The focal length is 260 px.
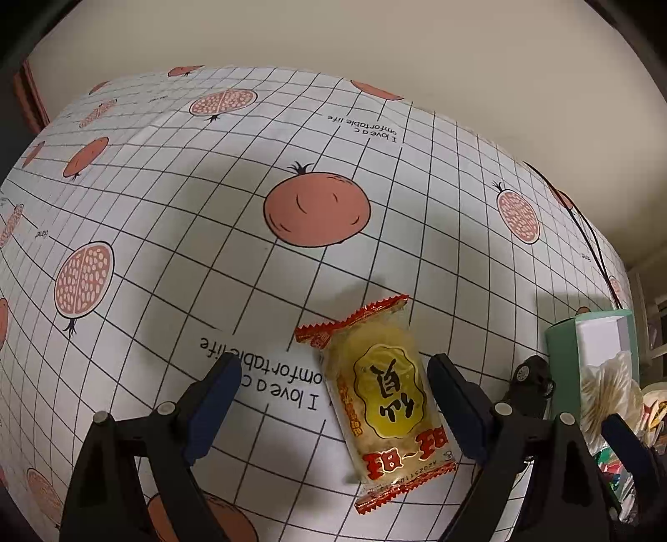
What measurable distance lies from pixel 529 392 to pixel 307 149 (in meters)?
0.232

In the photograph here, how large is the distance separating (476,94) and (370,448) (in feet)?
1.286

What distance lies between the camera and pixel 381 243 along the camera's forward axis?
0.518ft

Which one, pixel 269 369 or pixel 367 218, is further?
pixel 367 218

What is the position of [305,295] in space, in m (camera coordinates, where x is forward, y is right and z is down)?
(0.139, -0.015, 0.005)

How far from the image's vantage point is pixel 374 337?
0.355 feet

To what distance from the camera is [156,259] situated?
0.133m

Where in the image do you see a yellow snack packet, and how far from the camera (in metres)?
(382, 400), 0.100 metres

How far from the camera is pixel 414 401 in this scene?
0.100 m

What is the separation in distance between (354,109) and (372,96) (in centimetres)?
4.5

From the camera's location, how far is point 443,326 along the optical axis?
0.471 ft

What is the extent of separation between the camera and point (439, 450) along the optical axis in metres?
0.092

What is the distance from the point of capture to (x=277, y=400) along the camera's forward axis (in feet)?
0.383

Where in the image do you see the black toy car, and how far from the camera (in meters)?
(532, 375), 0.113 meters

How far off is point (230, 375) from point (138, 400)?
71 millimetres

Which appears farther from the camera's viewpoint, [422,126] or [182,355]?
[422,126]

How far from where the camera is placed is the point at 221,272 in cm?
13.7

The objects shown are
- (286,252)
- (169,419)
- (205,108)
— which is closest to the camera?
(169,419)

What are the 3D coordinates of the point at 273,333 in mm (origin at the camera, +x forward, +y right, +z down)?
(129, -31, 24)

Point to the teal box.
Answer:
(562, 350)
